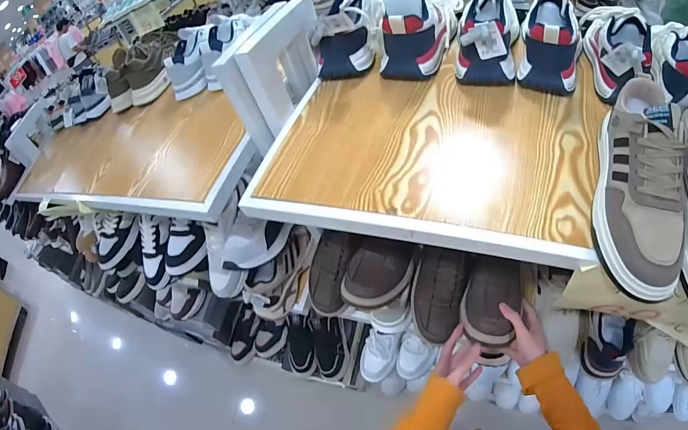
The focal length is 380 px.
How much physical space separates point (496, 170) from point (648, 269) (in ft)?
0.719

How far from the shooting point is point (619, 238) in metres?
0.294

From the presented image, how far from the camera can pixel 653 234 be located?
0.263 metres

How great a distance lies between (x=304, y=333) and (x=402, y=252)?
0.565m

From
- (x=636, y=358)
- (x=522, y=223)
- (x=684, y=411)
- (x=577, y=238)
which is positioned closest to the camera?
(x=577, y=238)

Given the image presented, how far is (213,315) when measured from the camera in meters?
1.133

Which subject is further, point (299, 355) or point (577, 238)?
point (299, 355)

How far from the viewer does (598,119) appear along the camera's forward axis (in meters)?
0.432

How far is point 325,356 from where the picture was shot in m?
1.065

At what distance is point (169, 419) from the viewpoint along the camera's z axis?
2.320m

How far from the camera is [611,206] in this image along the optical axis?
12.46 inches

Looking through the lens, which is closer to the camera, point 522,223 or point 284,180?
point 522,223

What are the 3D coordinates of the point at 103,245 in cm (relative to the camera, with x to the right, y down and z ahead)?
(-65.5, 5.7, 85.9)

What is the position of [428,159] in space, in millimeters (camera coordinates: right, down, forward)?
(106, -72, 469)

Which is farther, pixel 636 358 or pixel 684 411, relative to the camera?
pixel 684 411

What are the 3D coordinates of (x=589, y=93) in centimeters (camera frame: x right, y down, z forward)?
(35.9, -19.9, 46.2)

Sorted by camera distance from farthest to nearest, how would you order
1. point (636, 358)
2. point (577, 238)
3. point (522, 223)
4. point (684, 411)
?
point (684, 411) → point (636, 358) → point (522, 223) → point (577, 238)

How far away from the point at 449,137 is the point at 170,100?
644mm

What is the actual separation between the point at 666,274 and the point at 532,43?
37.8 centimetres

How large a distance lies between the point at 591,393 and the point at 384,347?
59.6 centimetres

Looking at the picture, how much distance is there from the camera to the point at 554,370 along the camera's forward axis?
42.3cm

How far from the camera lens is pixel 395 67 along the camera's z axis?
55.6 centimetres

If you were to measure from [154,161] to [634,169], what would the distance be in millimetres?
743
